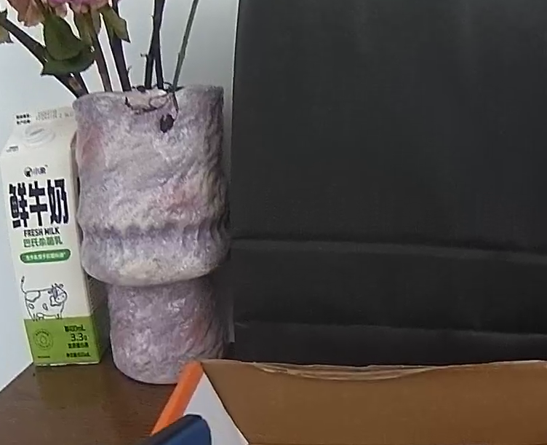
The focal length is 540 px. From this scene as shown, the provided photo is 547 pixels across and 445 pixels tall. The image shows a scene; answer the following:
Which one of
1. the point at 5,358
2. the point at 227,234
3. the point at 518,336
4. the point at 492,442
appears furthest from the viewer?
the point at 5,358

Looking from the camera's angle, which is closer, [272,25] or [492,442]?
[492,442]

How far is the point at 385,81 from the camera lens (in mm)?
359

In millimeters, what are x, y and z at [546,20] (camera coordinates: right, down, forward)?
(175, -142, 315)

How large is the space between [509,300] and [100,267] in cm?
31.4

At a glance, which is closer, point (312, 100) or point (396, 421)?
point (396, 421)

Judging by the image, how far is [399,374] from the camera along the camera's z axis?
1.040 feet

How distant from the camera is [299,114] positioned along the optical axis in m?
0.38

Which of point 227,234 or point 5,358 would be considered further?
point 5,358

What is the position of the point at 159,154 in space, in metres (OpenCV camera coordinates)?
(-0.085, -0.051, 0.395)

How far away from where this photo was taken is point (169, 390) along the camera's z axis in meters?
0.44

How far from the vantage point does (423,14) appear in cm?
34.6

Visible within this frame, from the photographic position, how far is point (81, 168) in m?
0.42

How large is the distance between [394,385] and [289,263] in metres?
0.12

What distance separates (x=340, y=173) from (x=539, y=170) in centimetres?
13.8

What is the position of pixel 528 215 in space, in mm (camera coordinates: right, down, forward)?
(174, -7, 346)

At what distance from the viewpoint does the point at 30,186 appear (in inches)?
17.66

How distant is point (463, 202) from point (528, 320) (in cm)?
10.1

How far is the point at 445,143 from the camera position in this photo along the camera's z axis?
0.35 m

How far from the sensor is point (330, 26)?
362 millimetres

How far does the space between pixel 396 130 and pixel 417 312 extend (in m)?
0.13

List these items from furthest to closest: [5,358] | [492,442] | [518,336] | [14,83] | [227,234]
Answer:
[5,358] → [14,83] → [227,234] → [518,336] → [492,442]

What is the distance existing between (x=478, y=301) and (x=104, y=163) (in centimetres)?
29.7
